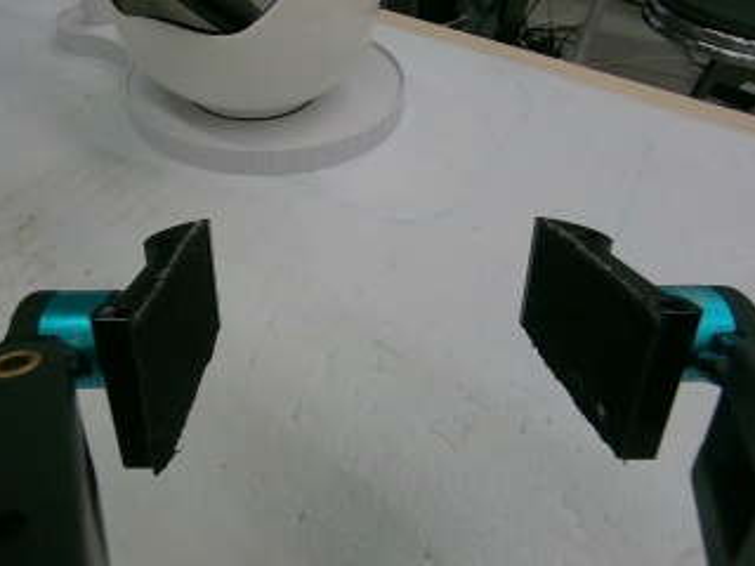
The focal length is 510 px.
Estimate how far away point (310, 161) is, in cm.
26.4
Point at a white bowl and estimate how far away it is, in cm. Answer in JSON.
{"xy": [251, 74], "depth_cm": 23.2}
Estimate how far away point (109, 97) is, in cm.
31.2
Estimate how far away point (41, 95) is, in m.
0.311
